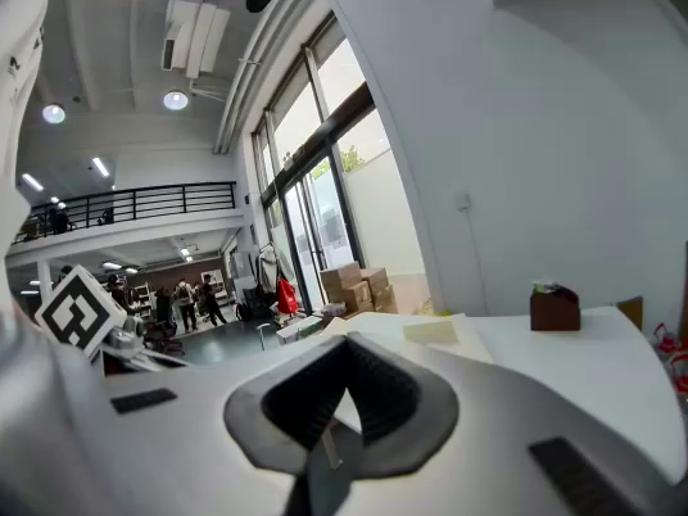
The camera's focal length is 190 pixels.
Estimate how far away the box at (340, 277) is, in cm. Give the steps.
Physical size ≈ 30.7 cm
Edge pixels: (322, 283), (359, 272)
Size in the image = √((359 − 322)² + (283 − 272)²) = 39 px
Distance from the camera = focal length × physical size ÷ size in the image = 190 × 30.7 ÷ 39 = 149.6 cm
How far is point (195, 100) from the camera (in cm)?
356.9
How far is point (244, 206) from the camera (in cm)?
440.6
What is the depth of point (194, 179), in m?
4.160
